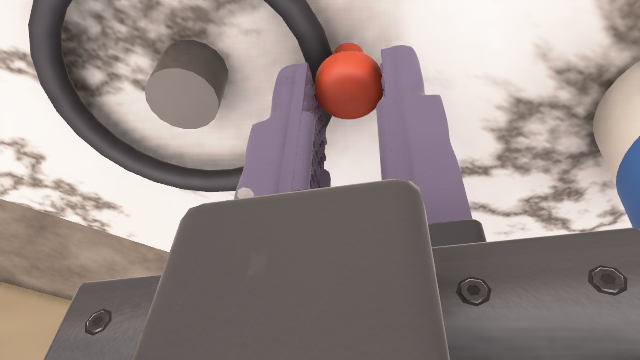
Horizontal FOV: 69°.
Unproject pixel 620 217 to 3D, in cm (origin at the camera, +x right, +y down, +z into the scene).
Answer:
(15.0, 1.9, 23.1)

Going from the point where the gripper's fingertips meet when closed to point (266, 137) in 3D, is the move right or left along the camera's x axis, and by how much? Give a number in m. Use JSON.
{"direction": "left", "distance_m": 0.024}

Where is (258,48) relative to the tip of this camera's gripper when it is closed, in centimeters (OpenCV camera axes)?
(-3.3, -2.0, 1.8)

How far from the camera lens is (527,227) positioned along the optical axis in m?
0.24

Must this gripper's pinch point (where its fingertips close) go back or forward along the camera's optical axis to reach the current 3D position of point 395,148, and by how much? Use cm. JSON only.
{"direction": "back", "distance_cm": 4.7}

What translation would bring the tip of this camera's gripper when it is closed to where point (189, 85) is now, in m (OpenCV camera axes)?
(-0.056, -0.003, 0.006)

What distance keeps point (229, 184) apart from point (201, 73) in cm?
5.7

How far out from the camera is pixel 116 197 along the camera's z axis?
23.3 cm

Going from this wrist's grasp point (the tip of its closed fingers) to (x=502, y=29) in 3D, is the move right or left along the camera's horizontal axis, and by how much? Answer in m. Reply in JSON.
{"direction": "right", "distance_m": 0.054}

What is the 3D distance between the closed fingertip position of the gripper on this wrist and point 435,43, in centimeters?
4.0

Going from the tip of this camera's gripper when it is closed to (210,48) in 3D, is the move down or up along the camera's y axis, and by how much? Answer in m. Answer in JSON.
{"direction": "up", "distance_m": 0.019}

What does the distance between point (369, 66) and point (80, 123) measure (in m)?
0.12

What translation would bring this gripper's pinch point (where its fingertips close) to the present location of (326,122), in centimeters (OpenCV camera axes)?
(-0.8, 0.7, 2.3)

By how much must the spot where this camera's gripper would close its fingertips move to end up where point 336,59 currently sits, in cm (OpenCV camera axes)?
(-0.5, -0.7, -1.4)

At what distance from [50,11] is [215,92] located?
0.187 feet

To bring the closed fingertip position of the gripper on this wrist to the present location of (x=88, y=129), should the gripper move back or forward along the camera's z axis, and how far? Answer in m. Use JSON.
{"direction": "forward", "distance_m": 0.029}

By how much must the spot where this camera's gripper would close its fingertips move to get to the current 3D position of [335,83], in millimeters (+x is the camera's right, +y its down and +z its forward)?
(-6, 0, -13)

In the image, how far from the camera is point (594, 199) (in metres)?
0.22

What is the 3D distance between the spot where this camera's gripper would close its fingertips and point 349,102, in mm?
10

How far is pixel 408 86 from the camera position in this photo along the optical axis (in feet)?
0.41
